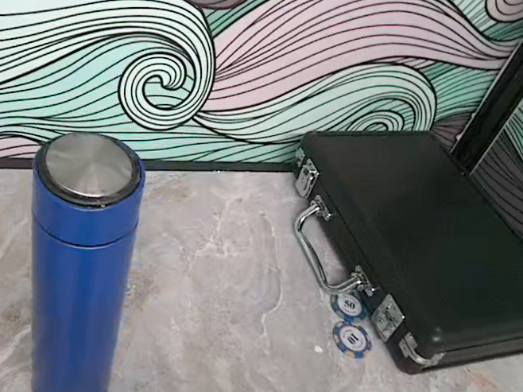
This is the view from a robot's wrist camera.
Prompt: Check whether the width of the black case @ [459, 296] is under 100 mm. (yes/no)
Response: no

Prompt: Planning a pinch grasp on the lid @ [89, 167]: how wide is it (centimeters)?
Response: Probably around 5.7 cm.

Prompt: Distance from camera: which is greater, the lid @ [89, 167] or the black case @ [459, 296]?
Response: That would be the black case.

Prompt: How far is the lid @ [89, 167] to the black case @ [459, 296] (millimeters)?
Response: They're about 409 mm apart.

